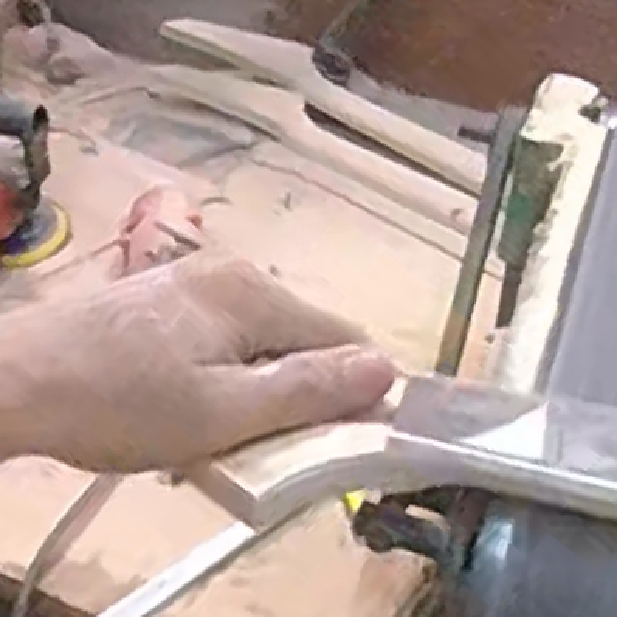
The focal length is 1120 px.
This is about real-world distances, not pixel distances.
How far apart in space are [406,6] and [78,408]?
3.449 ft

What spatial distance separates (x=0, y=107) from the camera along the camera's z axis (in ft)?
2.808

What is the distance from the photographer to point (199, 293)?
0.360 metres

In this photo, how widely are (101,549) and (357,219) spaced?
483mm

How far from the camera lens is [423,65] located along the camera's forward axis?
134.9 cm

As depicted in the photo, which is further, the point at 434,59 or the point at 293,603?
the point at 434,59

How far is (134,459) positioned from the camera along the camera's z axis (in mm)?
353

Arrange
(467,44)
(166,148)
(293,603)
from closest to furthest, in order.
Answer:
(293,603) < (166,148) < (467,44)

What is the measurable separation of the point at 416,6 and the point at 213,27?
0.242 meters

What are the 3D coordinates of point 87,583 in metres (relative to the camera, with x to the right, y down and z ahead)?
(-0.131, 0.162, 0.668)

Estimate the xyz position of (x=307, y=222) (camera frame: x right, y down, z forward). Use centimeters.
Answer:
(-0.1, -8.2, 106.4)

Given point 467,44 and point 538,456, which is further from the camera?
point 467,44

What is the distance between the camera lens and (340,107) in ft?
4.044

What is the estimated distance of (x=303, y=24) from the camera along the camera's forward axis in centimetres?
132.9

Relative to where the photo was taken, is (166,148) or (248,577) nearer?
(248,577)

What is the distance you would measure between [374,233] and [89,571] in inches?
19.04

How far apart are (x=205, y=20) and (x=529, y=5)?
384 mm

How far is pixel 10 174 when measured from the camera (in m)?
0.872

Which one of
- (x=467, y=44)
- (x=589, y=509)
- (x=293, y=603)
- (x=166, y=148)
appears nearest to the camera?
(x=589, y=509)

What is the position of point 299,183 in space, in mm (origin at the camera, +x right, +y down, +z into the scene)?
(-9, -126, 1123)

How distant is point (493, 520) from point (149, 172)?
82.5 cm

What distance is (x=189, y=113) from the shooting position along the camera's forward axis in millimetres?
1239

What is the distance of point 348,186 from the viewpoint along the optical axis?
112.9 centimetres
